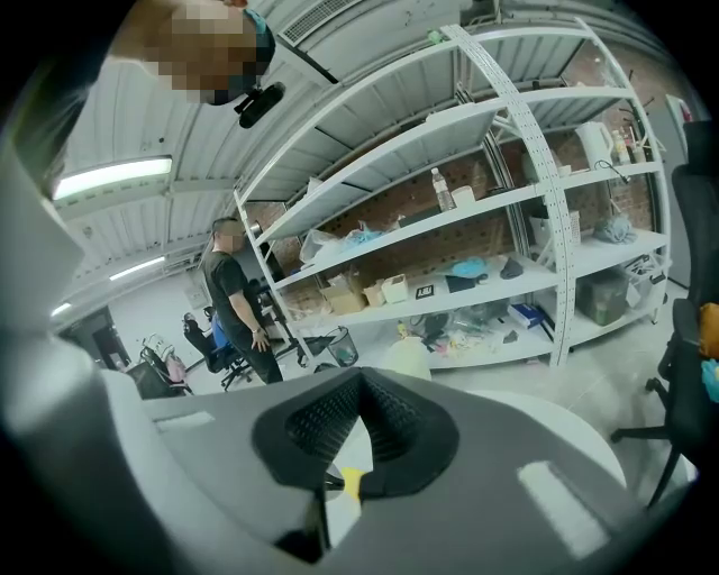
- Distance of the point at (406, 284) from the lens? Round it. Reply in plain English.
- Maybe 1.0 m.
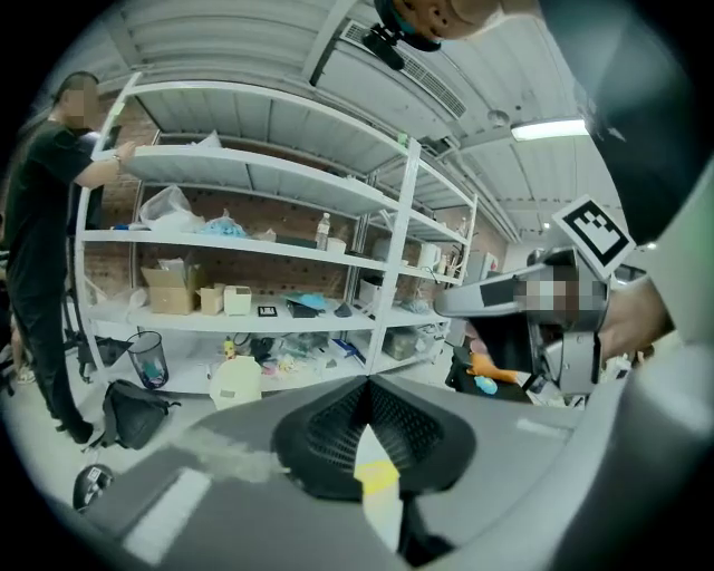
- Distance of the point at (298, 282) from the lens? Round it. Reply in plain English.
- Maybe 1.4 m.
